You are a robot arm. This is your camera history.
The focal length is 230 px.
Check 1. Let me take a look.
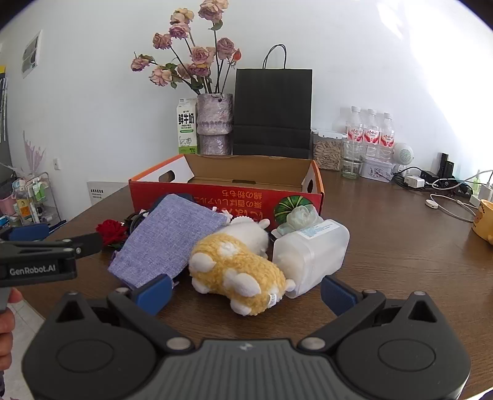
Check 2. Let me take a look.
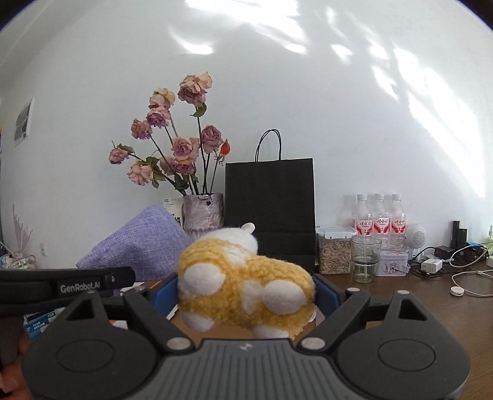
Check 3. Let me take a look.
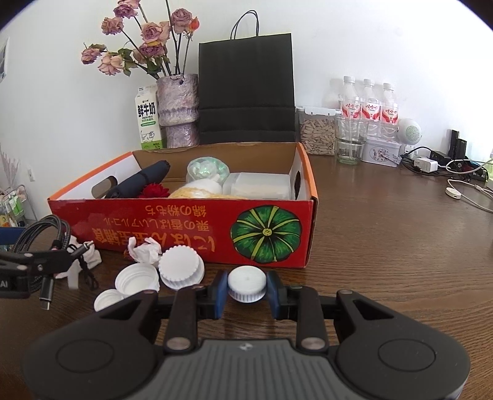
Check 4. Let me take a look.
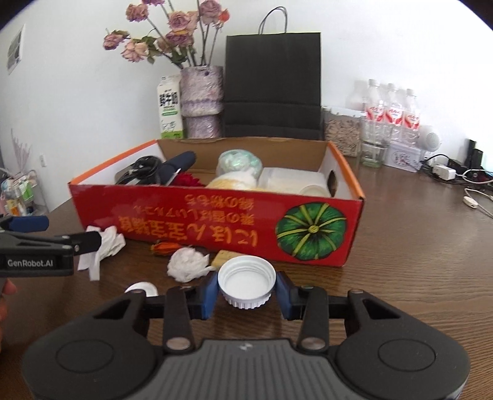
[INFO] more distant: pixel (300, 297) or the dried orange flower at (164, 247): the dried orange flower at (164, 247)
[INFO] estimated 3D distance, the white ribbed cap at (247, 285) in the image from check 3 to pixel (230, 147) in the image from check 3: 11.8 in
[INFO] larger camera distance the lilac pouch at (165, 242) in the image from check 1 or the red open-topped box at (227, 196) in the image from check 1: the red open-topped box
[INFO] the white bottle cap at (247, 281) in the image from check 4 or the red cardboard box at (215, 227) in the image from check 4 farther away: the red cardboard box
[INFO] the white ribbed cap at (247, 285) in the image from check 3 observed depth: 5.2 in
